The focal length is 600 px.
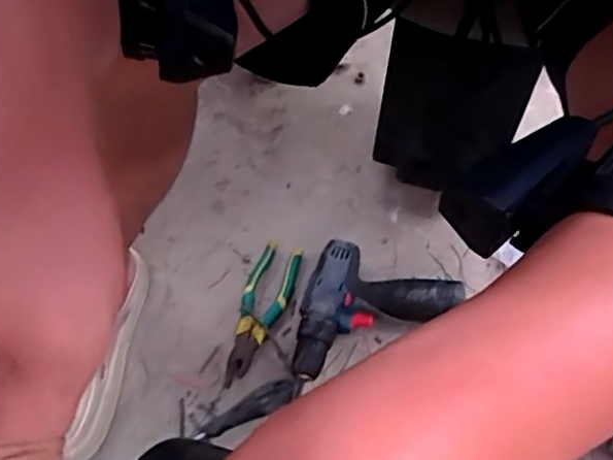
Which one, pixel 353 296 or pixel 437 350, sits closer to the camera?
pixel 437 350

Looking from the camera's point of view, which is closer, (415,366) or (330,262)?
(415,366)

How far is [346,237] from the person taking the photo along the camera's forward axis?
84.3 cm

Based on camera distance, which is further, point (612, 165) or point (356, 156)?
point (356, 156)

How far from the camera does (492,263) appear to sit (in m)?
0.818

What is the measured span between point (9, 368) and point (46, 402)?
0.014 meters

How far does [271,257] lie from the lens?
0.819 m

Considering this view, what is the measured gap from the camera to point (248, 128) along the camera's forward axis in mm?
940

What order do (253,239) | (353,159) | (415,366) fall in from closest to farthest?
(415,366), (253,239), (353,159)

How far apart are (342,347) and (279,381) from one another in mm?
89

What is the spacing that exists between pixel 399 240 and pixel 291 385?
0.256m

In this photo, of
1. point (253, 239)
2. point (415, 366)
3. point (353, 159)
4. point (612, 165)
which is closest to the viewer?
point (415, 366)

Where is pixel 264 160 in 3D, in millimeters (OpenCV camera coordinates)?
(-64, -105, 910)

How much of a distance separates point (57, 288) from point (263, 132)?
809 millimetres

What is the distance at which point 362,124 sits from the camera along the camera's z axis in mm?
943

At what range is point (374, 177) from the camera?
2.970 ft

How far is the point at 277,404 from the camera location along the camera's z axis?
0.706m

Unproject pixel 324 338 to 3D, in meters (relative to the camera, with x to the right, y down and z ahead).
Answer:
(0.021, 0.132, 0.733)

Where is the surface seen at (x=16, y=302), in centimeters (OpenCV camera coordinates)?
(-6.7, 1.7, 13.8)

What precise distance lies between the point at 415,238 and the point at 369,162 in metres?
0.144

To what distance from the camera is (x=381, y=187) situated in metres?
0.901

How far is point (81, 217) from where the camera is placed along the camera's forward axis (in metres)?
0.155

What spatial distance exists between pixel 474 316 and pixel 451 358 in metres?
0.017
